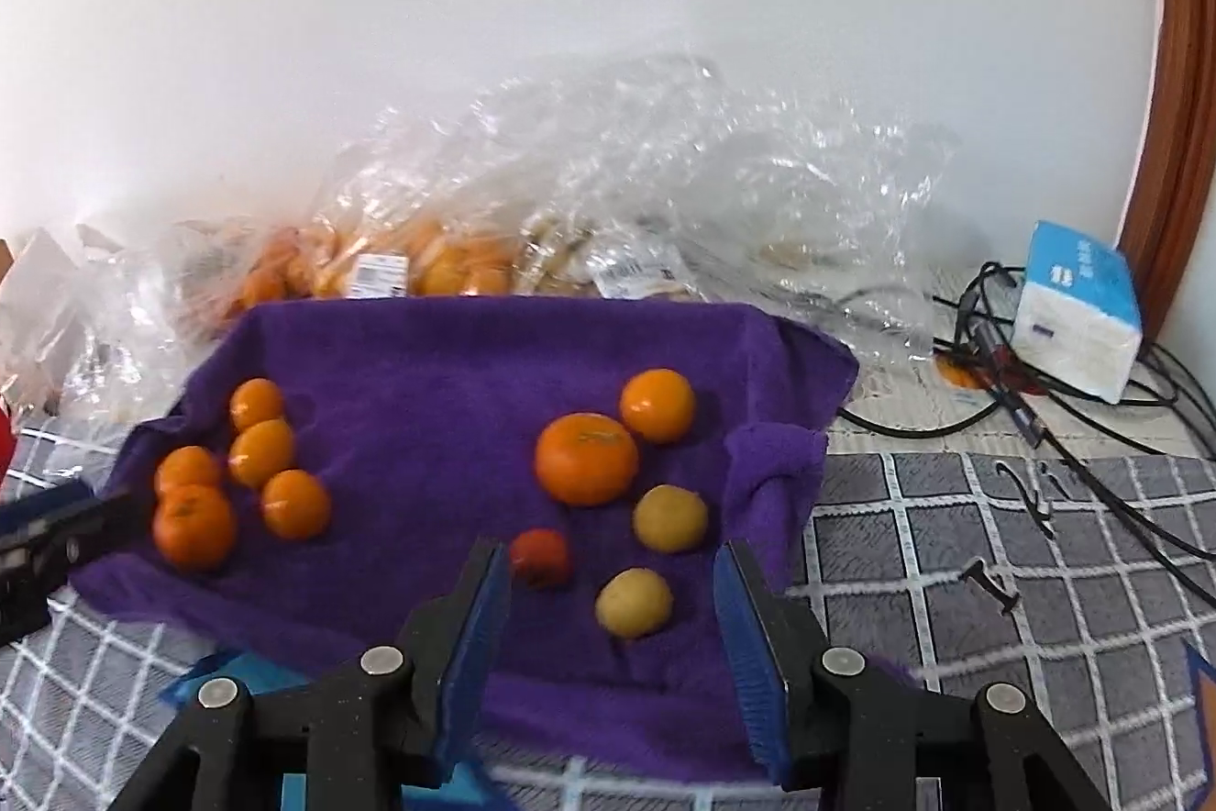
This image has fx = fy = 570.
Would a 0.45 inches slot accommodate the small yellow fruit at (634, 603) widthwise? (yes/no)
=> no
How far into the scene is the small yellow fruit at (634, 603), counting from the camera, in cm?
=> 18
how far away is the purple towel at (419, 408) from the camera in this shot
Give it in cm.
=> 29
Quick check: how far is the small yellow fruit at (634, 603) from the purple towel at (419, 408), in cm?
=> 16
